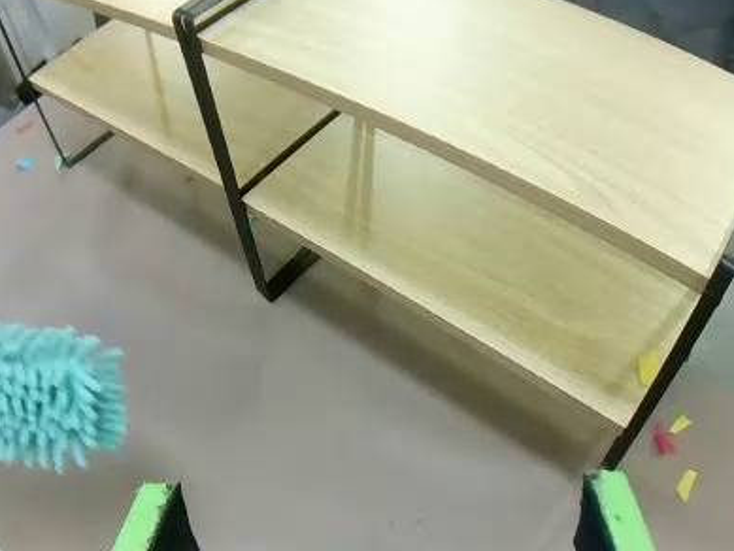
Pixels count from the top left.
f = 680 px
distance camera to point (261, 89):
28.8 inches
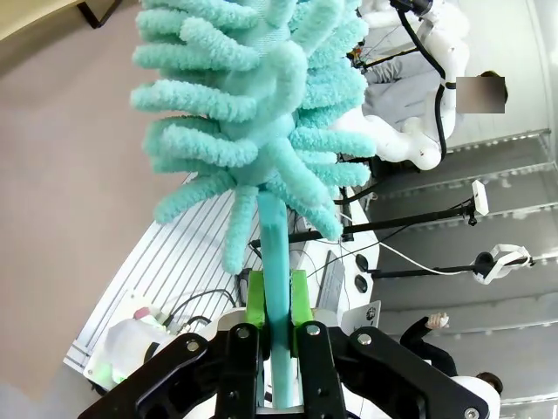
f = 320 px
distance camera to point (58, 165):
17.6 inches
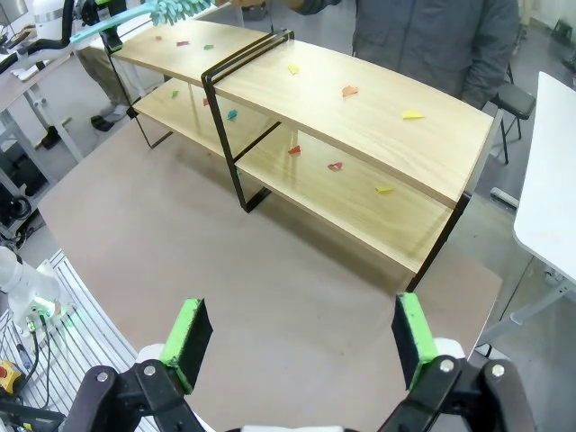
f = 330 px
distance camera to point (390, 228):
20.5 inches
